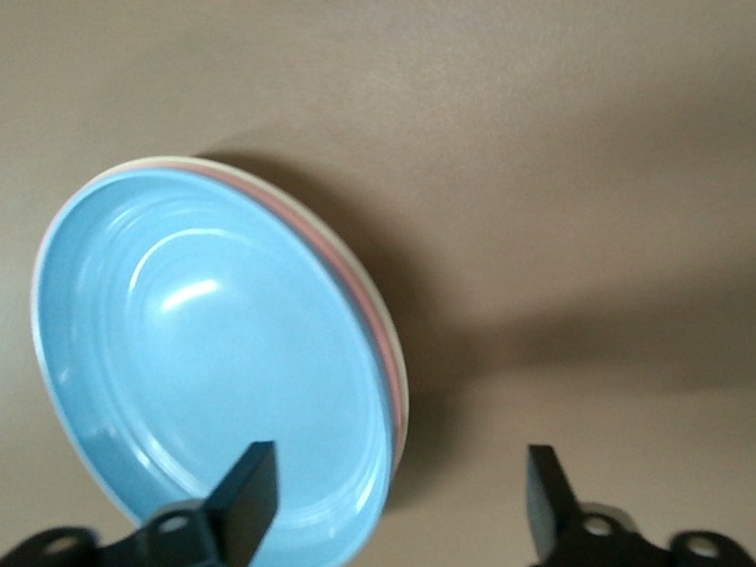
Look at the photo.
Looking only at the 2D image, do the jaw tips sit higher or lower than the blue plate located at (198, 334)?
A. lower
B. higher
A. lower
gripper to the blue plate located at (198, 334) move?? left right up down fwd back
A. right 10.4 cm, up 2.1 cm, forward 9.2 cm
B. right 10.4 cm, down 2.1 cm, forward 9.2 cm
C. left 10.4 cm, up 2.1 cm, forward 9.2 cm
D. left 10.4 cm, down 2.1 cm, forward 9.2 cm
C. left 10.4 cm, up 2.1 cm, forward 9.2 cm
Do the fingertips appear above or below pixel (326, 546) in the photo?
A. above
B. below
A. above
